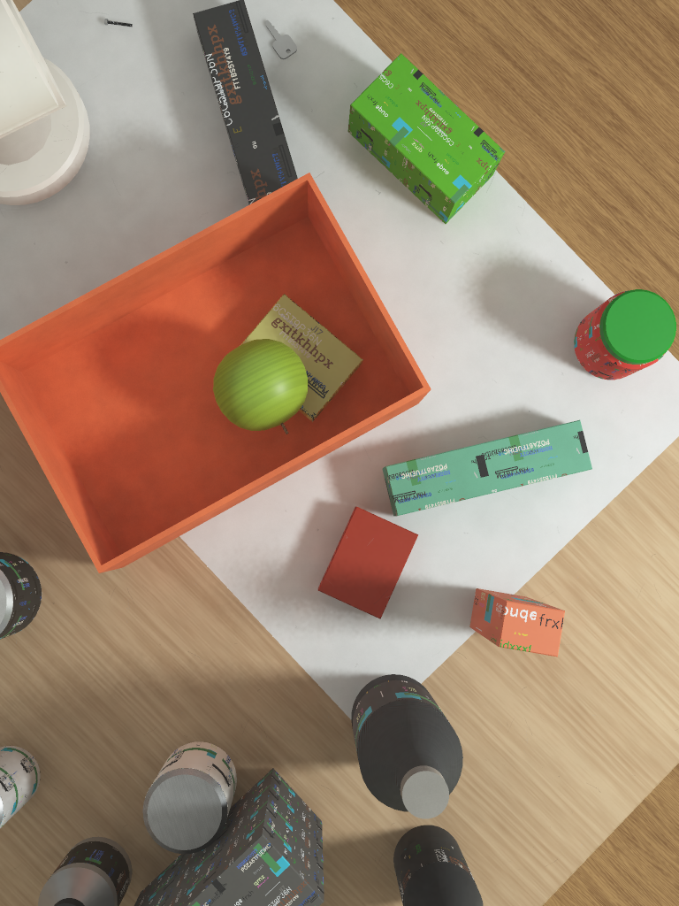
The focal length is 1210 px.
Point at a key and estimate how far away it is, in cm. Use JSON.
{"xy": [281, 42], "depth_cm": 109.6}
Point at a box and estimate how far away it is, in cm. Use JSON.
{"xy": [423, 138], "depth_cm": 102.3}
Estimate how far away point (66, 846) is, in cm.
105.5
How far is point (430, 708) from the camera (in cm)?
89.7
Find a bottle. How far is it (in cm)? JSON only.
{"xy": [406, 746], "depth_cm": 83.8}
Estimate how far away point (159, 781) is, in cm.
94.2
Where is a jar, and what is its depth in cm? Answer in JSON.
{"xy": [625, 334], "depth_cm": 98.4}
